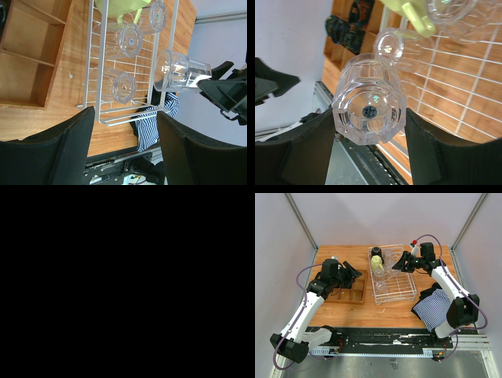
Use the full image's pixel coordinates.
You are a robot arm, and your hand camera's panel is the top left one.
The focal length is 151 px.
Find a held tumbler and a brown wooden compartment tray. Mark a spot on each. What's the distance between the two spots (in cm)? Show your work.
Held tumbler: at (181, 71), depth ≈ 26.6 cm
Brown wooden compartment tray: at (31, 50), depth ≈ 29.0 cm
Offset across the image ≈ 28.5 cm
Depth offset = 29.0 − 26.6 = 2.4 cm
Total distance = √(offset across the image² + depth offset²) = √(28.5² + 2.4²) = 28.6 cm
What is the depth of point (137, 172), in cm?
60.9
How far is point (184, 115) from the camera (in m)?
0.855
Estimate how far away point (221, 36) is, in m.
0.771
